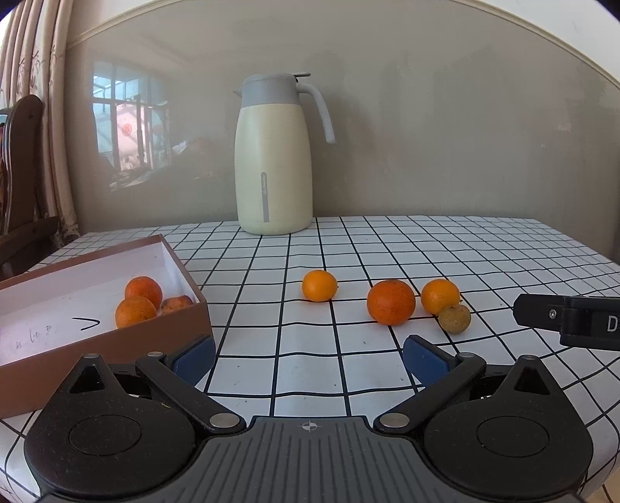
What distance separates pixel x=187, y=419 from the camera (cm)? 6.2 centimetres.
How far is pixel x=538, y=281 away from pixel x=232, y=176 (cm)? 57.2 centimetres.
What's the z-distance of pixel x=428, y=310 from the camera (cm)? 24.4 centimetres.
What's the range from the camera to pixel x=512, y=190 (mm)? 571 millimetres.
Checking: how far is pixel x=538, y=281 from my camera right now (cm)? 29.3 centimetres.
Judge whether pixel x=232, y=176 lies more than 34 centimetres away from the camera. Yes.
